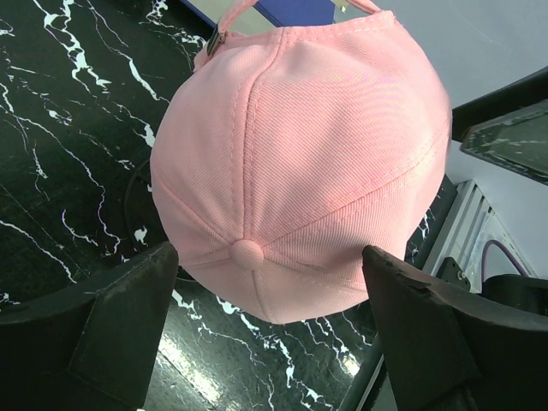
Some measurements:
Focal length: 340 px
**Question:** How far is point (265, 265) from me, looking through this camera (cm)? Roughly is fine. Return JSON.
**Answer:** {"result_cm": 15}

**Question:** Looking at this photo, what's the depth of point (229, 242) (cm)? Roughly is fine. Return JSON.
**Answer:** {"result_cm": 15}

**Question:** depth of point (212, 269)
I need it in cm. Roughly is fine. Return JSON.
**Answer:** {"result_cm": 17}

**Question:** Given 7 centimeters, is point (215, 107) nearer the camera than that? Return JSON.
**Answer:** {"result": false}

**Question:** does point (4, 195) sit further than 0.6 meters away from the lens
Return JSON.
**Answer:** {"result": false}

